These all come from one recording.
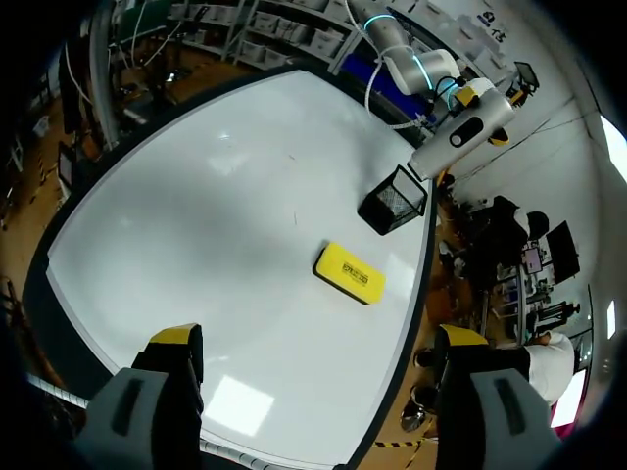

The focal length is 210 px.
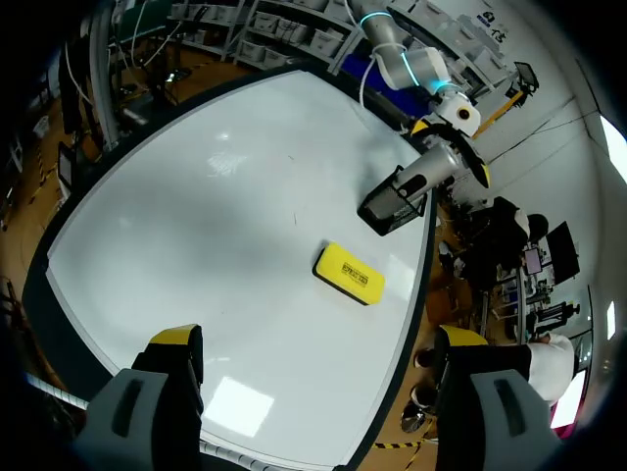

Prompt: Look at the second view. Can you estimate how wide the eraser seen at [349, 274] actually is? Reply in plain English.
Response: In reality, the eraser seen at [349, 274] is 5.4 cm wide.

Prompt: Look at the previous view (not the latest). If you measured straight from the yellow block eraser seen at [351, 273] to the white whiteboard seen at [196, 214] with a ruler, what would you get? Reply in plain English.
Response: As the crow flies, the yellow block eraser seen at [351, 273] to the white whiteboard seen at [196, 214] is 23.3 cm.

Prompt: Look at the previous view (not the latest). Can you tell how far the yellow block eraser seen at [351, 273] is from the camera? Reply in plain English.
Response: The depth of the yellow block eraser seen at [351, 273] is 28.9 cm.

